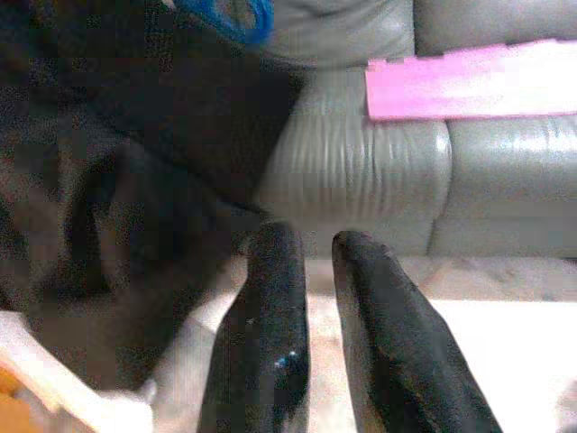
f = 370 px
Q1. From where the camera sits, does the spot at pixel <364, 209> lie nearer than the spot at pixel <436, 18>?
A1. Yes

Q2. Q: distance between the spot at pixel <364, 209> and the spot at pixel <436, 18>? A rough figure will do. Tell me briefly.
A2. They're about 61 centimetres apart.

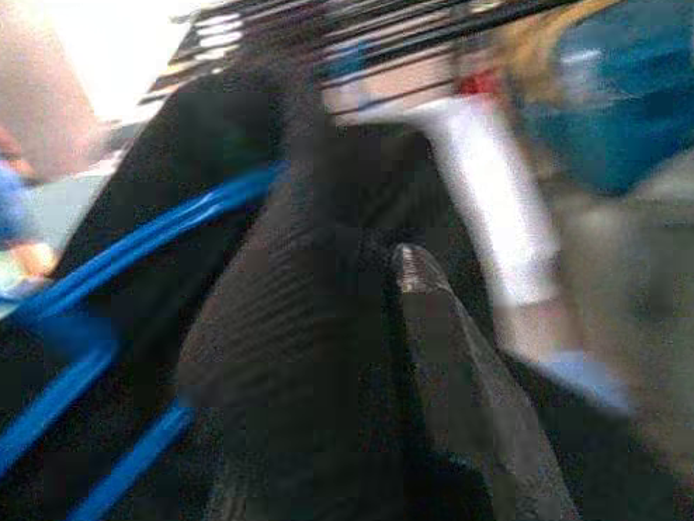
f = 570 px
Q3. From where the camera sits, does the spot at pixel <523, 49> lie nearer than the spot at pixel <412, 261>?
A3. No

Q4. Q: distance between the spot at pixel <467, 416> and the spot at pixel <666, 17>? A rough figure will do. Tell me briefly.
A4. They're about 99 centimetres apart.

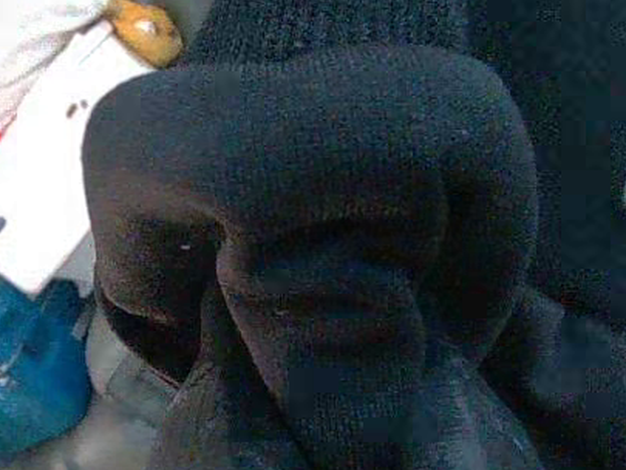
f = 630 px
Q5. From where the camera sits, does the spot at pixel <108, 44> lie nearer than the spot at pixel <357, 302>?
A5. No

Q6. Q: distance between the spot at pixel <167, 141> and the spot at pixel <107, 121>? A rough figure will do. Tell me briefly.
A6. They're about 1 centimetre apart.

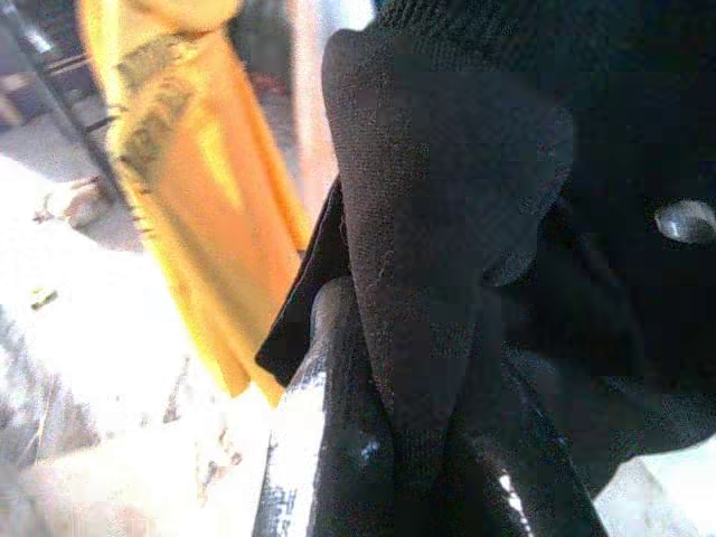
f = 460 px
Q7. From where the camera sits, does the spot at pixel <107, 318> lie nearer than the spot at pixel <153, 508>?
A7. No

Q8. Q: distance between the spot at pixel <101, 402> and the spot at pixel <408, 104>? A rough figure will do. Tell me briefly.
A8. They're about 98 centimetres apart.

